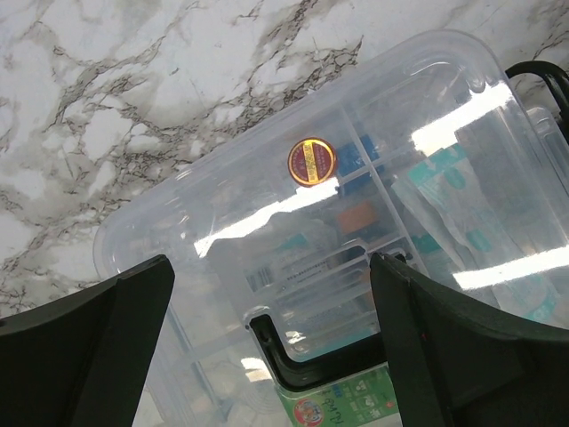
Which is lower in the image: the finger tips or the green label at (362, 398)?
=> The green label at (362, 398)
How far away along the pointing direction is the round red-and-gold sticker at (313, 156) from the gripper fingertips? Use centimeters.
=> Around 4.5 cm
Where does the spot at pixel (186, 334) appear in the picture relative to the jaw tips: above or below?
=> Below
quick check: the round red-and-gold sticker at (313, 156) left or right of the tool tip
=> Right
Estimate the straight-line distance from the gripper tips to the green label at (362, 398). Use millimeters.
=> Around 81 mm
